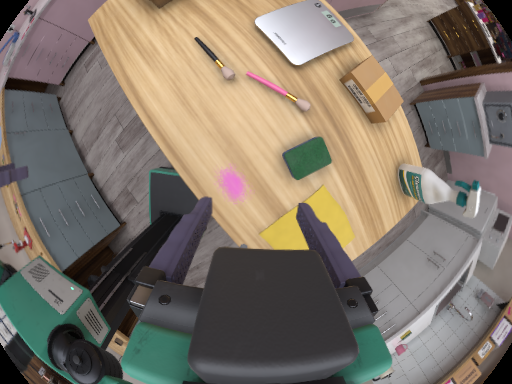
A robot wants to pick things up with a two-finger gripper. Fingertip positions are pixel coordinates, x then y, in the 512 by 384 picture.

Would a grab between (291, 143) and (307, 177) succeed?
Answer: Yes

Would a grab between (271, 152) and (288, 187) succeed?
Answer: No

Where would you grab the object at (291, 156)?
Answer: [[297, 139], [313, 174]]

